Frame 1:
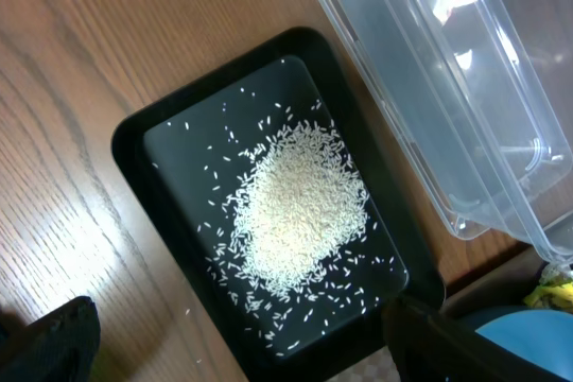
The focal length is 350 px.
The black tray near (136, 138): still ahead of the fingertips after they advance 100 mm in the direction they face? Yes
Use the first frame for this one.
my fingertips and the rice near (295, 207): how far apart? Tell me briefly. 223 mm in a straight line.
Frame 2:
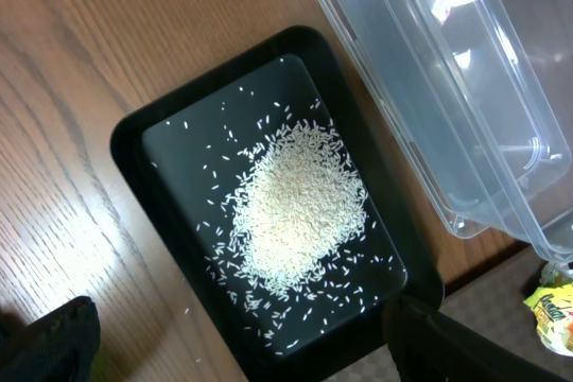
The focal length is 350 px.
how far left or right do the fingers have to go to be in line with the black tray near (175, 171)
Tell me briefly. Something like 55 mm left.
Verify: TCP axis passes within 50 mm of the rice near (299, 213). No
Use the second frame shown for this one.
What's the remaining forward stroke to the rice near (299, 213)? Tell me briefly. It's 201 mm.
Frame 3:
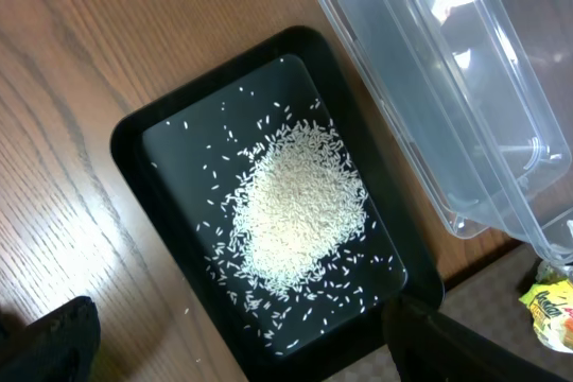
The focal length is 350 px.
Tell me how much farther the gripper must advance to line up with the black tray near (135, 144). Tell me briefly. 211 mm in the pointing direction.
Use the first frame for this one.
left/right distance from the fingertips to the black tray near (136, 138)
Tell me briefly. About 86 mm left.
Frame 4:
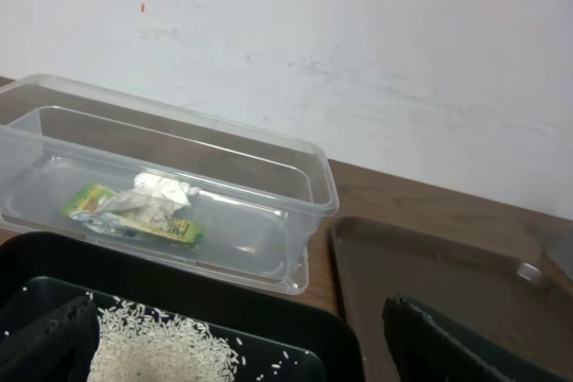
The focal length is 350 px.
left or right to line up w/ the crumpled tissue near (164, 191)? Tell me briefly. My answer: left.
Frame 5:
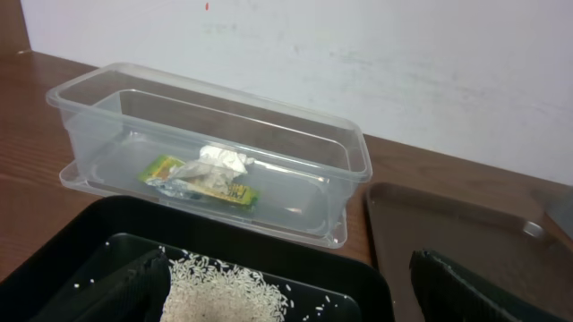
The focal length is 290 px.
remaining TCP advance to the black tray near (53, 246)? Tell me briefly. Roughly 93 mm.
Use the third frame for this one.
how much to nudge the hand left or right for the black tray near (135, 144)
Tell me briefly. It comes to 88 mm left.
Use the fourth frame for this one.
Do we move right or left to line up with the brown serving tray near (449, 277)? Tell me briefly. Easy: right.
